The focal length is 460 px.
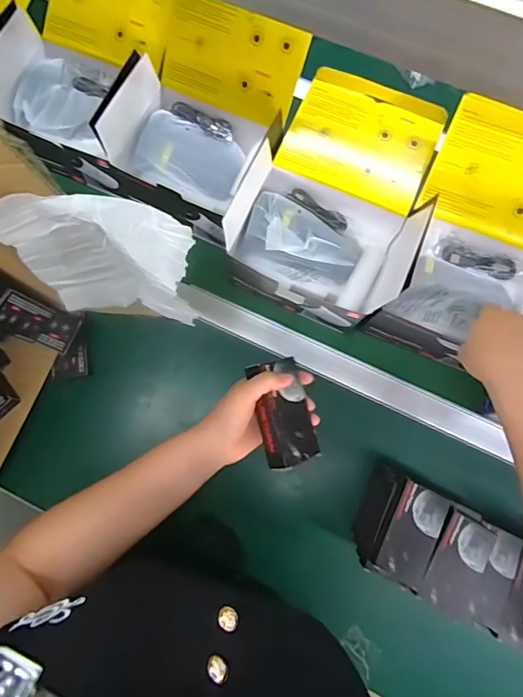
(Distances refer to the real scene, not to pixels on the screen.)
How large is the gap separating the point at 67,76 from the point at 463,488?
0.900 metres

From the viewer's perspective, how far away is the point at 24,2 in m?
0.638

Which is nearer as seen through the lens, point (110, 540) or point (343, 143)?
point (110, 540)

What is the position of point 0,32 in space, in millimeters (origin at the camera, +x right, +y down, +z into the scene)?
(-365, -443, 577)

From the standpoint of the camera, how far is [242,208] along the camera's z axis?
586mm

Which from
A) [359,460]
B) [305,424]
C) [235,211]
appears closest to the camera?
[305,424]

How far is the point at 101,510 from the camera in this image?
42.8cm

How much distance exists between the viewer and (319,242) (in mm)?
617

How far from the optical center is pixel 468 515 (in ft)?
1.908

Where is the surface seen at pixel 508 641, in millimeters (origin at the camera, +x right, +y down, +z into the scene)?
(276, 322, 577)

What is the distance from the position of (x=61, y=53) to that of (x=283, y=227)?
463 mm

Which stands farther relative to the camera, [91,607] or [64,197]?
[91,607]

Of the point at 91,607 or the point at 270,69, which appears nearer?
the point at 91,607

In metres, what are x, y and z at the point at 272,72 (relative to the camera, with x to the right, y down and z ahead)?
(0.016, -0.376, 0.584)

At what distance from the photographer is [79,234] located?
0.413 m

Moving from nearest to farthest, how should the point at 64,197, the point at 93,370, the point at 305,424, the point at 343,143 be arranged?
the point at 64,197 → the point at 305,424 → the point at 343,143 → the point at 93,370

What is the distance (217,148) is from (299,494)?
60.4 cm

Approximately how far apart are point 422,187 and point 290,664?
22.19 inches

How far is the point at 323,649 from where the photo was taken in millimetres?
449

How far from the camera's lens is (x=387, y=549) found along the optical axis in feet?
1.845

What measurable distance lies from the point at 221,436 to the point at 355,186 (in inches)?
15.65

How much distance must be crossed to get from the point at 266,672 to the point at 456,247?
550mm

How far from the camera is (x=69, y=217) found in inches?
15.03
